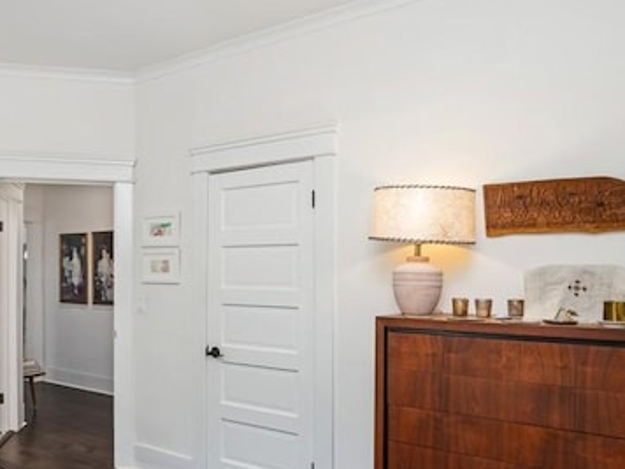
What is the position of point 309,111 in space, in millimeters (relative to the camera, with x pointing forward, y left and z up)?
(3021, 29, 664)

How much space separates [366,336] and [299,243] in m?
0.63

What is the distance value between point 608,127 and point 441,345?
111cm

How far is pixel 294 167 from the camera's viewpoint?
3.03m

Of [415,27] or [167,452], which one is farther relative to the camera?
[167,452]

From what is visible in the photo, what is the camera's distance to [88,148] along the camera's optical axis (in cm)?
365

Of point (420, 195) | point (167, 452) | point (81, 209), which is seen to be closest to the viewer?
point (420, 195)

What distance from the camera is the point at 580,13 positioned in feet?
7.91

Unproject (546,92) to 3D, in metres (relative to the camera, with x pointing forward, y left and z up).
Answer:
(2.44, -0.98, 0.59)

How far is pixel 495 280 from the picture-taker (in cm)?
244

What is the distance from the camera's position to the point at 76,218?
6.16 meters

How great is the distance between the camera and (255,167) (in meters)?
3.18

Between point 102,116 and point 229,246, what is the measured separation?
4.58ft

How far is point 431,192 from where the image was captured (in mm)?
2313

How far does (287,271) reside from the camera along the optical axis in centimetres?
301

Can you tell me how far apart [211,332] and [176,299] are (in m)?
0.37

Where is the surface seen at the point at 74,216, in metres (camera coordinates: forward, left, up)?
(6.17, 2.85, 0.20)

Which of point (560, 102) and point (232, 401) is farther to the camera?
point (232, 401)

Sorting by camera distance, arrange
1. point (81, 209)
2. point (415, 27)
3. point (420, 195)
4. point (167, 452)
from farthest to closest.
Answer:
point (81, 209), point (167, 452), point (415, 27), point (420, 195)

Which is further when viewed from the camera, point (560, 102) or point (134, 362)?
point (134, 362)

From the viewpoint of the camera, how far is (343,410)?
9.03 feet

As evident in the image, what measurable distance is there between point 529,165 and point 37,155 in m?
2.99

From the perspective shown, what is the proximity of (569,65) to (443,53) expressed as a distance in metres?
0.55
